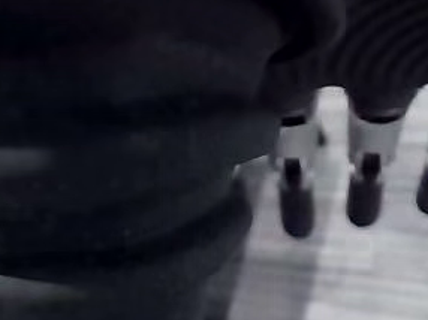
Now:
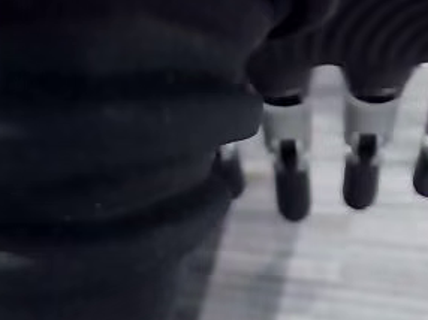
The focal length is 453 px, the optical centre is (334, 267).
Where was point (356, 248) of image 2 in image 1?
[389, 236]
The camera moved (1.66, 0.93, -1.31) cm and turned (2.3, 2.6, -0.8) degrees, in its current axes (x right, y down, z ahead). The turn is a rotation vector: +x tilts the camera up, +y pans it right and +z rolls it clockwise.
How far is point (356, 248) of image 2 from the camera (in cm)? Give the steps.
In image 1: (389, 236)
Lens distortion: small
With the camera's turn undone = (389, 236) rotated by (-2.3, -2.6, 0.8) degrees = (368, 255)
Parallax in x = 368 - 356 = 12 px
Pixels from centre = 368 - 334 = 34 px
Depth = (focal length * move right - pixels from centre * move ahead) / parallax = (453 * 1.66 - 34 * (-1.31)) / 12 = (751.98 - (-44.54)) / 12 = 796.52 / 12 = 66.4 cm
